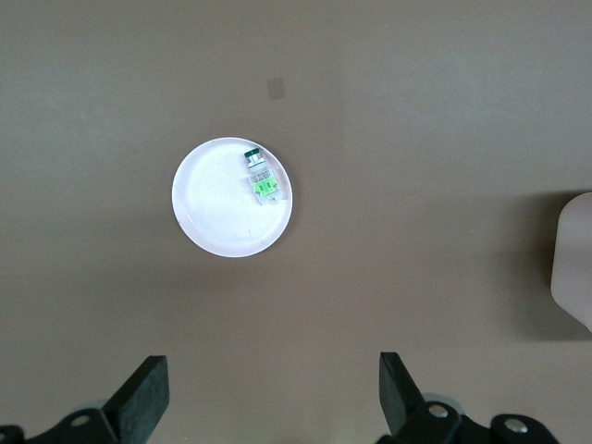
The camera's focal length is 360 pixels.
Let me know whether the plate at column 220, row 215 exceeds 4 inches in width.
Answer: Yes
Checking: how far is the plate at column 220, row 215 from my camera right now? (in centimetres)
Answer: 56.5
